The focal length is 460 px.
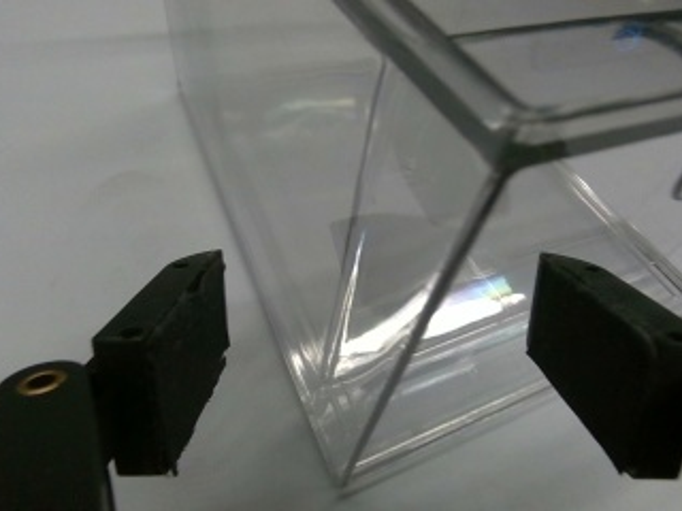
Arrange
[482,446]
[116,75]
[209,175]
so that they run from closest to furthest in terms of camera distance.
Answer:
[482,446], [209,175], [116,75]

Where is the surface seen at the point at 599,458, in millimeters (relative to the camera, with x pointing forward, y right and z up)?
(135, 76, -60)

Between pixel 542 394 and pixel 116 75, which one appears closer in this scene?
pixel 542 394

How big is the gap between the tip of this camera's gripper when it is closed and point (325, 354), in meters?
0.040

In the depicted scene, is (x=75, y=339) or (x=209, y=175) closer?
(x=75, y=339)

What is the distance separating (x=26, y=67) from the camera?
21.6 cm

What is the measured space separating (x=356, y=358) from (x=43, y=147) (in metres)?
0.153

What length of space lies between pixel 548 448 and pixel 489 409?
19 millimetres

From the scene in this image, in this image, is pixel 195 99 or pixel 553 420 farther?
pixel 195 99

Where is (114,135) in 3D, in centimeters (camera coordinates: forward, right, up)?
(19.4, -9.6, 5.1)

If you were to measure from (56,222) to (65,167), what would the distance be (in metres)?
0.030

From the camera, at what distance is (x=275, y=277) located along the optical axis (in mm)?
159

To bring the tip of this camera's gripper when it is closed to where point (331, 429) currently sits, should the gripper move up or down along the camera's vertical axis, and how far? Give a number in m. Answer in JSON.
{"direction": "down", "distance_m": 0.042}

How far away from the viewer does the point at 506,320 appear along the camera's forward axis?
16.1 cm

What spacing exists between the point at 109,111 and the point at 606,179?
0.226 meters

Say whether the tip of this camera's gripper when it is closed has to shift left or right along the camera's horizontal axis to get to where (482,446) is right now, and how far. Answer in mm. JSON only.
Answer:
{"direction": "right", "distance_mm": 33}

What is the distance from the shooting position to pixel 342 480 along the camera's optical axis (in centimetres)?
12.1

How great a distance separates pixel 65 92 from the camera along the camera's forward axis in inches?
8.19

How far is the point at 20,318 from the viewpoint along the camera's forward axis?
0.458 feet

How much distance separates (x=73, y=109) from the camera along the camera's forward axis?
7.95 inches

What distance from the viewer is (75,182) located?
0.176 meters

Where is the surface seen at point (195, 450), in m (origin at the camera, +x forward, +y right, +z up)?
(0.123, -0.039, -0.052)

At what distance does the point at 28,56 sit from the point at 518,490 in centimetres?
27.6

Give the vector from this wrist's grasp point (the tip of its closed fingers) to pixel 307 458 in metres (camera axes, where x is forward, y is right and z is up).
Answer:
(0.012, -0.017, -0.048)

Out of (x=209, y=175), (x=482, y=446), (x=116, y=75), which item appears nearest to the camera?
(x=482, y=446)

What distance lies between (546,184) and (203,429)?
0.571 feet

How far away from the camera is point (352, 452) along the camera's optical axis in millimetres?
126
